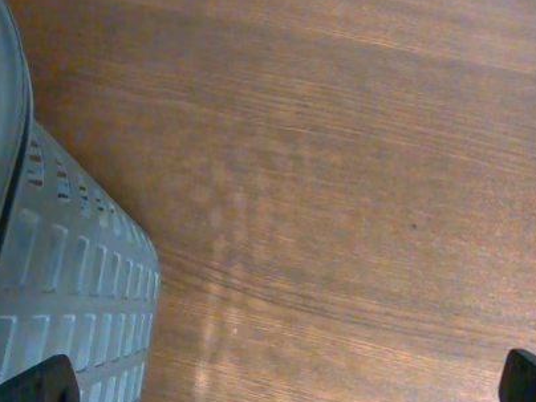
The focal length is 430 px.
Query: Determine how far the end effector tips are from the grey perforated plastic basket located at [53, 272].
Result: 12.8 centimetres
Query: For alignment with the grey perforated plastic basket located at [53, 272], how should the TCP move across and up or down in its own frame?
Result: 9.8 centimetres left and 2.3 centimetres down
